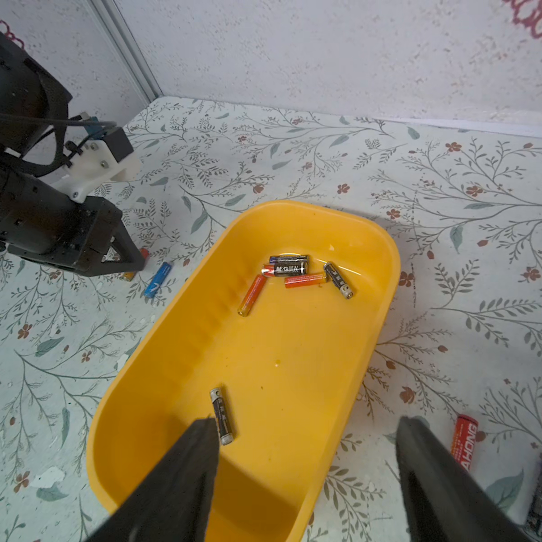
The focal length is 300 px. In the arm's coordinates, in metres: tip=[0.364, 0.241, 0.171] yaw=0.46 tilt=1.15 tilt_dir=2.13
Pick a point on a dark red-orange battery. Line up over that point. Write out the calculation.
Dark red-orange battery: at (468, 426)
Going straight down, the gripper lands at: (355, 486)
Offset right in the image ≈ 0.082 m
Offset up in the image ≈ 0.031 m
Image right, in the arm's axes = (cos(yaw), sin(yaw)) = (cos(0.46), sin(0.46)) = (0.896, 0.444)
Image up, in the arm's axes = (-sin(yaw), cos(yaw)) = (-0.444, 0.896)
Move = offset right × image right + offset up × image up = 0.082 × (0.896, 0.444) + 0.031 × (-0.444, 0.896) = (0.060, 0.064) m
Goal = tip + move = (0.364, 0.241) + (0.060, 0.064) = (0.424, 0.305) m
Distance to move = √(0.060² + 0.064²) = 0.088 m
Already lined up (within 0.02 m)? 0.088 ≥ 0.02, so no
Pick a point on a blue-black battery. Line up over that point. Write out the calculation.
Blue-black battery: at (163, 272)
Going straight down, the gripper lands at: (355, 486)
Offset right in the image ≈ -0.206 m
Offset up in the image ≈ 0.198 m
Image right, in the arm's axes = (cos(yaw), sin(yaw)) = (cos(0.46), sin(0.46)) = (0.896, 0.444)
Image up, in the arm's axes = (-sin(yaw), cos(yaw)) = (-0.444, 0.896)
Move = offset right × image right + offset up × image up = -0.206 × (0.896, 0.444) + 0.198 × (-0.444, 0.896) = (-0.272, 0.086) m
Goal = tip + move = (0.364, 0.241) + (-0.272, 0.086) = (0.092, 0.327) m
Distance to move = √((-0.272)² + 0.086²) = 0.285 m
Already lined up (within 0.02 m)? 0.285 ≥ 0.02, so no
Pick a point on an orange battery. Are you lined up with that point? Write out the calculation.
Orange battery: at (305, 279)
Going straight down, the gripper lands at: (355, 486)
Offset right in the image ≈ -0.033 m
Offset up in the image ≈ 0.163 m
Image right, in the arm's axes = (cos(yaw), sin(yaw)) = (cos(0.46), sin(0.46)) = (0.896, 0.444)
Image up, in the arm's axes = (-sin(yaw), cos(yaw)) = (-0.444, 0.896)
Move = offset right × image right + offset up × image up = -0.033 × (0.896, 0.444) + 0.163 × (-0.444, 0.896) = (-0.102, 0.131) m
Goal = tip + move = (0.364, 0.241) + (-0.102, 0.131) = (0.262, 0.372) m
Distance to move = √((-0.102)² + 0.131²) = 0.166 m
Lined up (within 0.02 m)? 0.166 ≥ 0.02, so no
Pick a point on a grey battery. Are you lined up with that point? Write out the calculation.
Grey battery: at (217, 399)
Going straight down, the gripper lands at: (355, 486)
Offset right in the image ≈ -0.109 m
Offset up in the image ≈ 0.057 m
Image right, in the arm's axes = (cos(yaw), sin(yaw)) = (cos(0.46), sin(0.46)) = (0.896, 0.444)
Image up, in the arm's axes = (-sin(yaw), cos(yaw)) = (-0.444, 0.896)
Move = offset right × image right + offset up × image up = -0.109 × (0.896, 0.444) + 0.057 × (-0.444, 0.896) = (-0.123, 0.003) m
Goal = tip + move = (0.364, 0.241) + (-0.123, 0.003) = (0.241, 0.244) m
Distance to move = √((-0.123)² + 0.003²) = 0.123 m
Lined up (within 0.02 m)? 0.123 ≥ 0.02, so no
